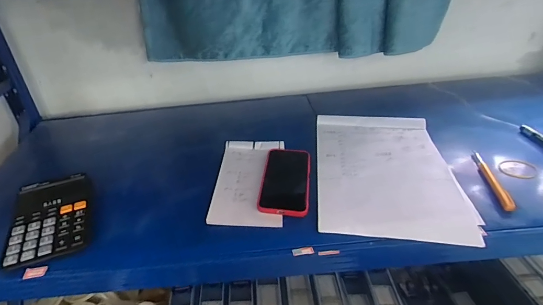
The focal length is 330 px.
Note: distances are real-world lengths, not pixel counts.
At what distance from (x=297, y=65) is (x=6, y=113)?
76.5cm

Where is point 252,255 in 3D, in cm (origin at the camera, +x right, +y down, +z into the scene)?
(-2.9, 14.8, 49.0)

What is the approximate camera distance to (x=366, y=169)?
0.619m

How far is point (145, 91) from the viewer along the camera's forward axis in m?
0.898

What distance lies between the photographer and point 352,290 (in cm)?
84.4

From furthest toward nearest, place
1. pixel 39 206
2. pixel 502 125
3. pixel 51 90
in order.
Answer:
pixel 51 90 → pixel 502 125 → pixel 39 206

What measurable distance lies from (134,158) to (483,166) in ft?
2.136

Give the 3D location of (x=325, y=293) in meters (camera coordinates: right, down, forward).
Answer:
(0.116, 0.311, 0.774)

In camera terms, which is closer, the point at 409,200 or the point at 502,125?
the point at 409,200

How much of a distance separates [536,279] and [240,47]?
2.731 ft

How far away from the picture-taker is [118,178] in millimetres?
607

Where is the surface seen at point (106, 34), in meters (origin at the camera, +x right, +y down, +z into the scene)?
(-0.420, -0.299, 0.792)

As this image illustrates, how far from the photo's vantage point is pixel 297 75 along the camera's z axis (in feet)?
3.092

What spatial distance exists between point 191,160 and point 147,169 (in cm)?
8.7

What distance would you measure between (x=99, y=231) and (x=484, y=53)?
4.271ft

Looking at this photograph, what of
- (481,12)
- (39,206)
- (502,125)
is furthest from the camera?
(481,12)

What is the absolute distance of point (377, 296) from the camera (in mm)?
806

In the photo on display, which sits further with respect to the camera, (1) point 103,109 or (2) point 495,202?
(1) point 103,109

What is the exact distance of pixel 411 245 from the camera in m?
0.485

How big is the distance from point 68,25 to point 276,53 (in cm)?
52.5

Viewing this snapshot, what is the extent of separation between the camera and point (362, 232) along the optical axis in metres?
0.503

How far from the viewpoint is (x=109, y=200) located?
0.540 meters

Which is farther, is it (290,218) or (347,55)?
(347,55)
